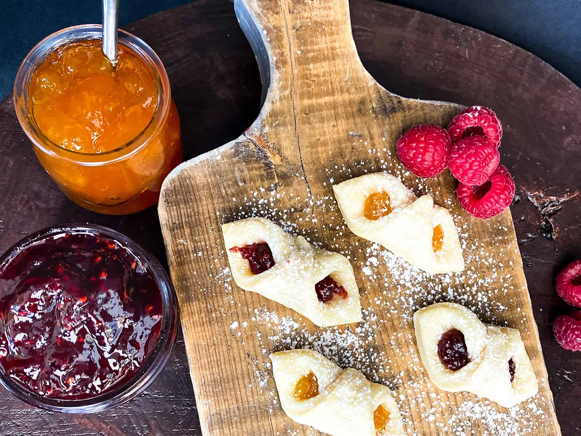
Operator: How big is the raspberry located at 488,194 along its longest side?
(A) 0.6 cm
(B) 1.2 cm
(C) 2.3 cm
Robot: (C)
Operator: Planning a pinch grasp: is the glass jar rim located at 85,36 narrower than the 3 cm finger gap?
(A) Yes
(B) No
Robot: (B)
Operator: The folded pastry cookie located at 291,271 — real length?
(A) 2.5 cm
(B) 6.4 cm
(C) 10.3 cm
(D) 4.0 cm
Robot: (B)
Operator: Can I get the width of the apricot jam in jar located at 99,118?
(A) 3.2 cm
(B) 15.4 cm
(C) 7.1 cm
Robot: (C)
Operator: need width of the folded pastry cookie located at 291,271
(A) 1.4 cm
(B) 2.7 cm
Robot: (B)
